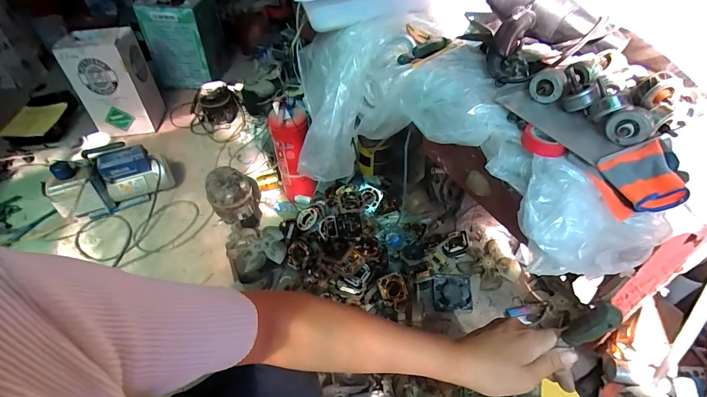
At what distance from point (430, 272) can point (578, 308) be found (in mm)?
402

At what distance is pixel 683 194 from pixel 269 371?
532mm

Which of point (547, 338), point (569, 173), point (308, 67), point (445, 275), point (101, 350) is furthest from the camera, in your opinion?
point (445, 275)

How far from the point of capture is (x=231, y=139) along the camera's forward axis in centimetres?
162.2

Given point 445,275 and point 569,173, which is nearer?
point 569,173

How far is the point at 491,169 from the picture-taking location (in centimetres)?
45.8

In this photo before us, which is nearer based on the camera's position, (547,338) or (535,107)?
(547,338)

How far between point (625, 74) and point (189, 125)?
5.701 feet

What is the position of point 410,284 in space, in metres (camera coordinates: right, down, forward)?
(0.173, 0.260, 1.049)

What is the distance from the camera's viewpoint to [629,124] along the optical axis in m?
0.399

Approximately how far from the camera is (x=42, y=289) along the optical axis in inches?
7.17

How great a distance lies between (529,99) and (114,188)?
4.420 ft

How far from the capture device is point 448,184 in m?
1.246

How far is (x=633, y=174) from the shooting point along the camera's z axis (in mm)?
395

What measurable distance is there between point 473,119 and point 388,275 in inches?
24.01

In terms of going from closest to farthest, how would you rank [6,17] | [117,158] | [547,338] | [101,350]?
[101,350] → [547,338] → [117,158] → [6,17]

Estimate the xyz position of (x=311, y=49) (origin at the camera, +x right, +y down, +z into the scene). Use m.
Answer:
(-0.108, -0.381, 0.882)

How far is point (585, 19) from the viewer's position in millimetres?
560

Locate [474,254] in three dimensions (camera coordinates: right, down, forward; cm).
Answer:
(40.1, 18.6, 114.3)

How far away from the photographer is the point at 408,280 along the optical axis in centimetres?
105.1

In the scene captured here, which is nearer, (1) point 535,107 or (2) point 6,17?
(1) point 535,107

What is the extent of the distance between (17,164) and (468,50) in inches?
71.45

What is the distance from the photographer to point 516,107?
0.482 meters
